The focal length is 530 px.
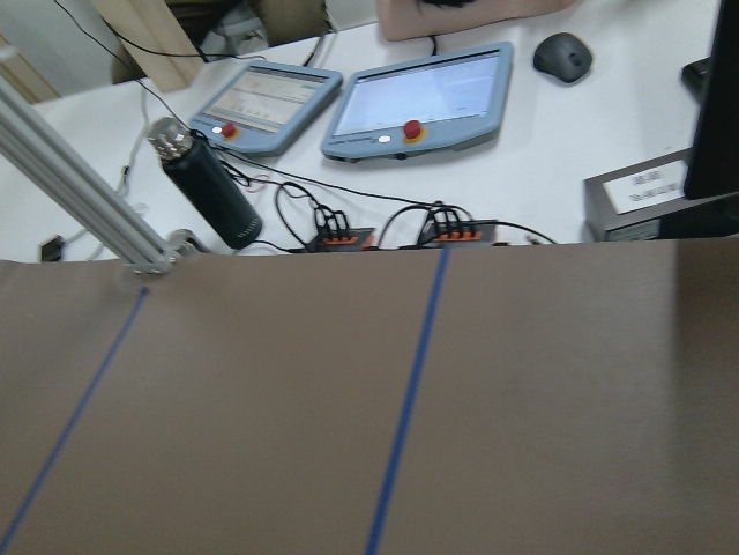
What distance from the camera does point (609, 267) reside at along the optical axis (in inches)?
19.43

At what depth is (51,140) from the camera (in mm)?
560

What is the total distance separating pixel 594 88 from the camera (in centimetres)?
76.3

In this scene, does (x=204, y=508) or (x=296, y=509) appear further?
(x=204, y=508)

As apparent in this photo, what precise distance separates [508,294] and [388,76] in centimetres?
55.8

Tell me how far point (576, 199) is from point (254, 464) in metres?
0.477

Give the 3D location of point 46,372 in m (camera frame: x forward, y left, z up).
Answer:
(0.663, 0.403, -0.121)

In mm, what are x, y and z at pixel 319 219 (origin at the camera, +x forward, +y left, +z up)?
(791, 75, 84)

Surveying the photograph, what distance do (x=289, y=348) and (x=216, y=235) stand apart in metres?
0.343

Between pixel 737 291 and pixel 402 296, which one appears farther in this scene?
pixel 402 296

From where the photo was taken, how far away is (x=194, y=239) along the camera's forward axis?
757 mm

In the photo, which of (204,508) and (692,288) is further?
(204,508)

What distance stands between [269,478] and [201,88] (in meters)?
0.951

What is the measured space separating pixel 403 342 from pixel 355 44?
764mm

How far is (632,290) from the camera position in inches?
18.61

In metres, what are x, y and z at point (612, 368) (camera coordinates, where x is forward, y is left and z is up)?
(0.439, -0.200, -0.076)

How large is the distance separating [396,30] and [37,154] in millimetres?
691

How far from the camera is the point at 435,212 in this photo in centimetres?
67.2

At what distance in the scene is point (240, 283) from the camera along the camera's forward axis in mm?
643

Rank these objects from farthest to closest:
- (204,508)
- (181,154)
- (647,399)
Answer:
(181,154) > (204,508) > (647,399)

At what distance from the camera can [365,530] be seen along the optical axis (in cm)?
43.0

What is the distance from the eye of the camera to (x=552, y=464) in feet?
1.352

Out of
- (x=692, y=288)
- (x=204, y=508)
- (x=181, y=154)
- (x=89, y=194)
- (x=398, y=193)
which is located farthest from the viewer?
(x=398, y=193)
